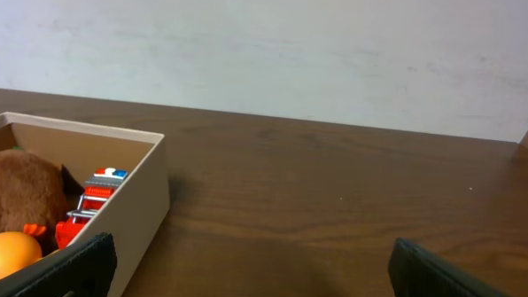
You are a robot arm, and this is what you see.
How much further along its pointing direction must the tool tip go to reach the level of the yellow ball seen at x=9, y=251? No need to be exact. Roughly 4 in.
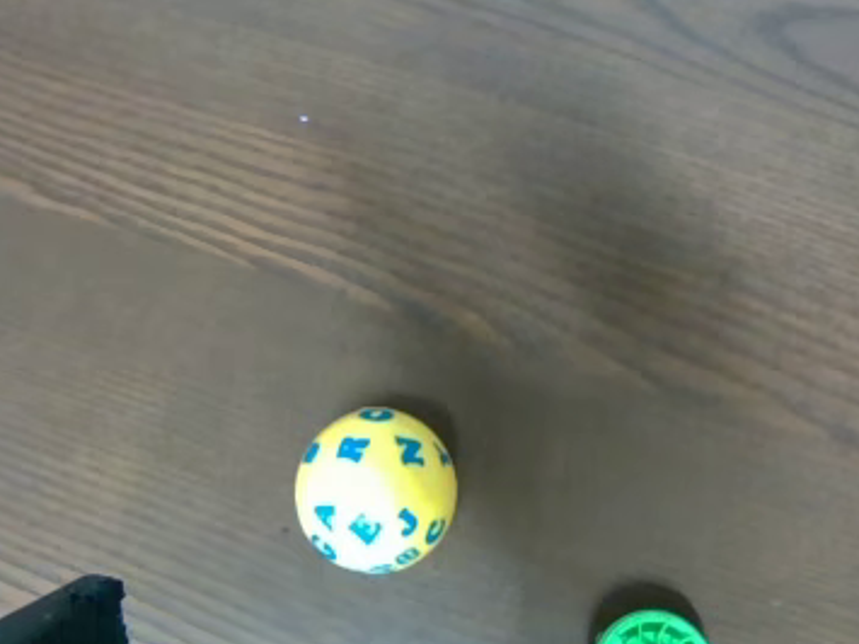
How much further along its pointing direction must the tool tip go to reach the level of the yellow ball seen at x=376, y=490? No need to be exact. Roughly 7 in.
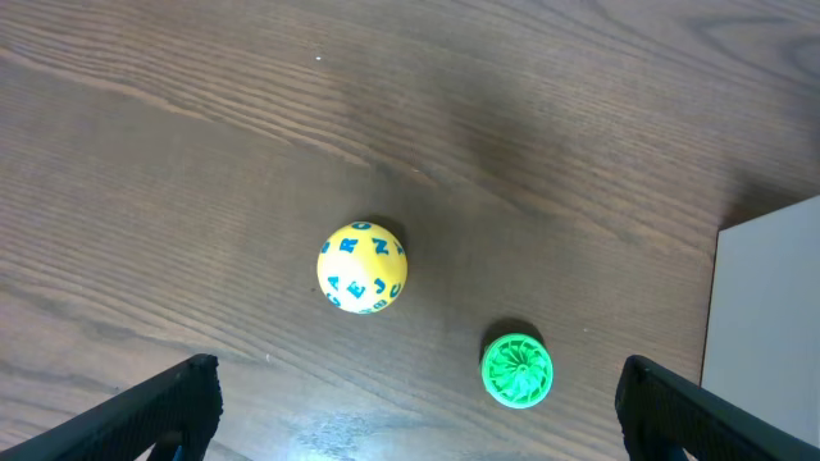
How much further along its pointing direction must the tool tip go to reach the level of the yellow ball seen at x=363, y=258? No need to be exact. Roughly 7 in.
